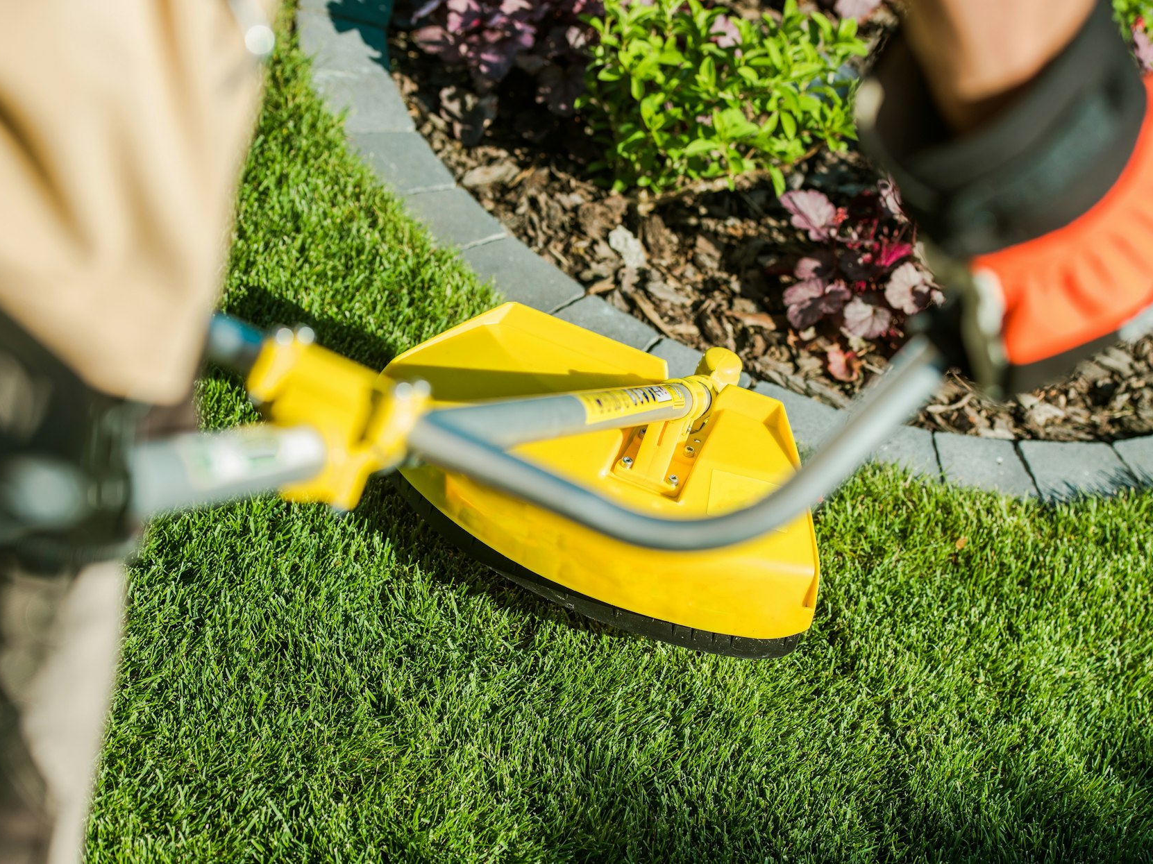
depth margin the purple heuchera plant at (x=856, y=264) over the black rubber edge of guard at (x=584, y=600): 28.3 cm
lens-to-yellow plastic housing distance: 81.7 cm
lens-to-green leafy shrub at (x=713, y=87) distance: 108.4 cm
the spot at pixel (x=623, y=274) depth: 116.4 cm
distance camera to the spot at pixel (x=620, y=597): 80.2 cm
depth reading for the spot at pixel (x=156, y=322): 50.5 cm
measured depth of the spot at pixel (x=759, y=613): 79.6 cm
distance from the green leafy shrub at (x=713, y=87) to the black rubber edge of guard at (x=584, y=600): 46.6 cm
